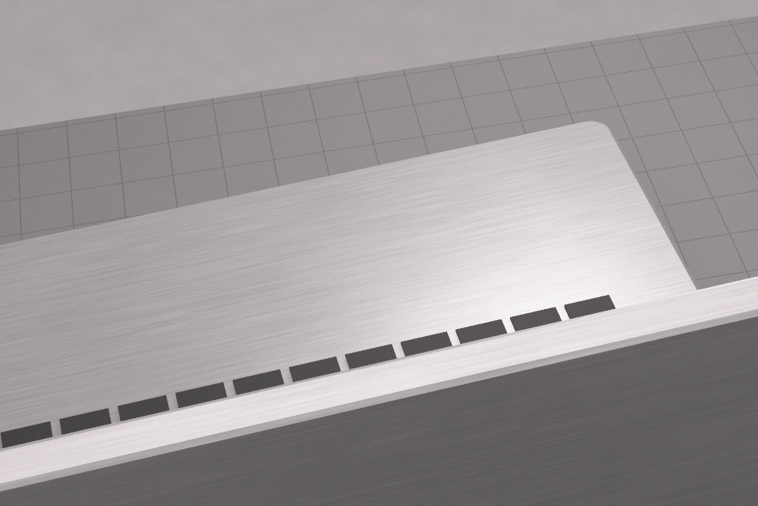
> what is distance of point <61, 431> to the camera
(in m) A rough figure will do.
0.55
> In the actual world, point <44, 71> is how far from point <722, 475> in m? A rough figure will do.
1.55
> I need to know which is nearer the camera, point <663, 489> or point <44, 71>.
point <663, 489>
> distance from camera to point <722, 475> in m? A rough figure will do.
0.38
